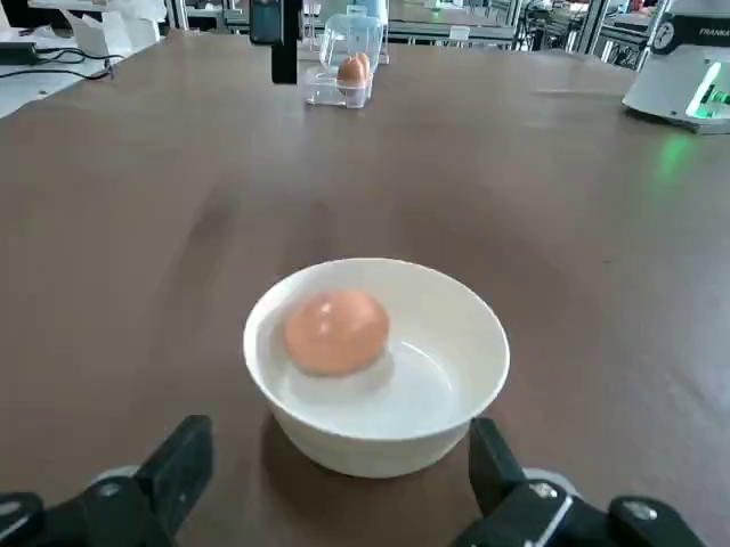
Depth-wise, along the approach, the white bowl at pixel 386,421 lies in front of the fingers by 5.3 cm.
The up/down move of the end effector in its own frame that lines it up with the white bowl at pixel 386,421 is 2.4 cm down.
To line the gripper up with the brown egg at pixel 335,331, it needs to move 0.8 cm to the left.
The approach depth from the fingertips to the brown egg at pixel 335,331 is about 6.6 cm.
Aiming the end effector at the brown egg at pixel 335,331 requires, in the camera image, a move up.
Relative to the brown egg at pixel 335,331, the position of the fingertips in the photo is lower.
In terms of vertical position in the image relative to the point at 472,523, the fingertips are further up.
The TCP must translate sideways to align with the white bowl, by 1.7 cm to the right.
